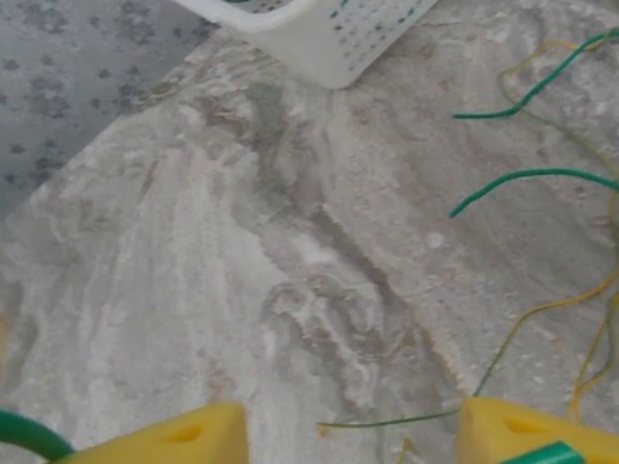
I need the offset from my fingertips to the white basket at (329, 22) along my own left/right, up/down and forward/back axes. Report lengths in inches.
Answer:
left by 0.4, up by 0.9 and forward by 12.5
